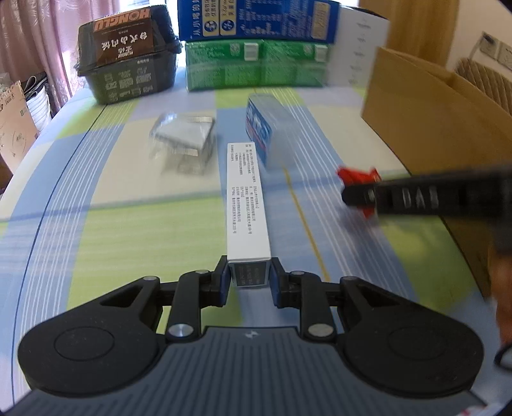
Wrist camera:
1. Determine whether the long white carton at [246, 220] is narrower than 12 millimeters. True or false?
false
2. Give the 3D distance separating the cardboard box at [312, 20] and the long white carton at [246, 220]. Roughly is fine.
My estimate is 379 millimeters.
3. What's the depth to the long white carton at [246, 220]? Roughly is fine.
Close to 145 millimeters.
